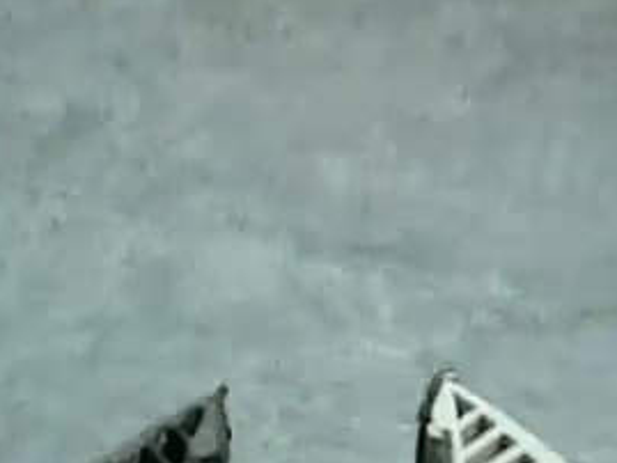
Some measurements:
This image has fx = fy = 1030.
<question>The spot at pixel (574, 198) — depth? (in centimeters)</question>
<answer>Estimated at 32.2 cm.</answer>
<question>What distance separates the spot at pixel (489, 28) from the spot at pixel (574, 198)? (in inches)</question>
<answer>Roughly 2.8 in.</answer>
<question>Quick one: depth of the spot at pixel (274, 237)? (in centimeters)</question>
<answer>33.4 cm or so.</answer>
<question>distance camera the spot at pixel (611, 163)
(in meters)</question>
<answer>Maybe 0.325 m.</answer>
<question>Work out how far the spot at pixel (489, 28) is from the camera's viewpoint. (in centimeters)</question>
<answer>Around 35.6 cm.</answer>
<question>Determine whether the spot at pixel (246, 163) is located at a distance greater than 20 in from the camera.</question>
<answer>nope</answer>
